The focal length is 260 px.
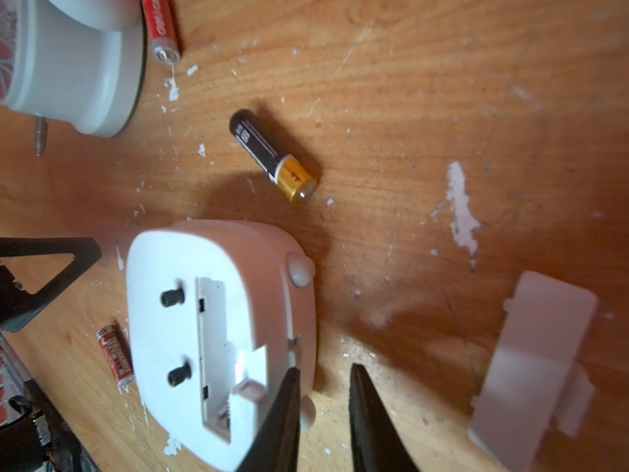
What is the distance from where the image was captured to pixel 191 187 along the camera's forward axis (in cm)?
16.5

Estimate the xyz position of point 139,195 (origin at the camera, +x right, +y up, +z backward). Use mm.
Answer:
(-128, 28, -201)

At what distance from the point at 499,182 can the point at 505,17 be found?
1.76 inches

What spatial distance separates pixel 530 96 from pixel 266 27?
0.364ft

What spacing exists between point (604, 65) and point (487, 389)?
9.2 centimetres

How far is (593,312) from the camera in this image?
0.228 ft

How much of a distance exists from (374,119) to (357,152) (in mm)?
13

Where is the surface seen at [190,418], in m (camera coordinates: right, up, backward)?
(-0.053, -0.073, -0.118)

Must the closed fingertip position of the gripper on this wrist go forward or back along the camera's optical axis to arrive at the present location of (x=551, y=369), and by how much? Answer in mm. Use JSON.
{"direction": "back", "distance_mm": 22}

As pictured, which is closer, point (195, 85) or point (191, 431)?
point (191, 431)

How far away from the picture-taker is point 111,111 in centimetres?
18.5

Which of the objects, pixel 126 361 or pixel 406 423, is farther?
pixel 126 361

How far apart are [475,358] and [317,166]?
9.0 centimetres

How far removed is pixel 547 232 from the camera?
0.073 meters

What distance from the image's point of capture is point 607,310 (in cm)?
6.8

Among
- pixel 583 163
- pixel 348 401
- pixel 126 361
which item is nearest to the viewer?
pixel 583 163

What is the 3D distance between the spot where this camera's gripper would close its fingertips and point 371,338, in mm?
24

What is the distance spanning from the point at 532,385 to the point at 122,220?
0.266m

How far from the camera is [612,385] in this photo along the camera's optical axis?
0.069 metres

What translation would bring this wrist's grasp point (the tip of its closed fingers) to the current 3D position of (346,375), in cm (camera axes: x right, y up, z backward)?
(0.9, -0.8, -2.0)

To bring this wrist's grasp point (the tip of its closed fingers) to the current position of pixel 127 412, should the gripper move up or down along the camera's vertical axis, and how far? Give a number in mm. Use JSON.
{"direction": "down", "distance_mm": 98}

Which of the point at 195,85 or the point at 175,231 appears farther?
the point at 195,85

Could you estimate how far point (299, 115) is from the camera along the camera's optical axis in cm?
11.6

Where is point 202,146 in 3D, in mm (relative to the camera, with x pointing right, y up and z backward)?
(-64, 49, -155)

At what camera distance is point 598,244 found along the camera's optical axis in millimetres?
67

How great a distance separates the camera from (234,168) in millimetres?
143

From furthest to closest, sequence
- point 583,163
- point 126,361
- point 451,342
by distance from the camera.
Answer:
point 126,361 → point 451,342 → point 583,163
